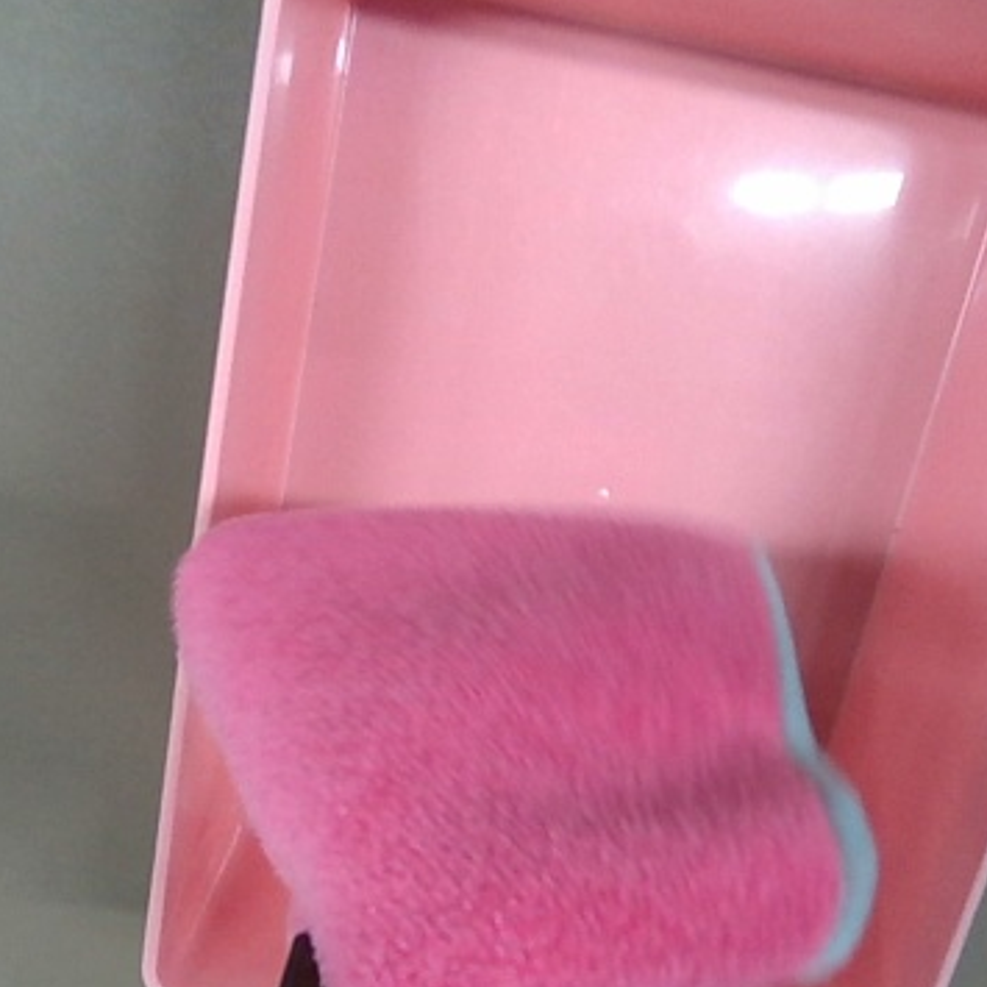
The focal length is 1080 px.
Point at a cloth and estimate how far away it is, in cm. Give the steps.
Location: (540, 771)
Endpoints: (234, 783), (809, 722)
Size in the image = sqrt((809 - 234)^2 + (783 - 722)^2) = 578 px
Real size: about 8.2 cm
Depth = focal length * real size / size in the image = 1080 * 8.2 / 578 = 15.3 cm
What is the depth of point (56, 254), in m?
0.354
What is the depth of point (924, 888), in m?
0.340
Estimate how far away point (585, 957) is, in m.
0.132
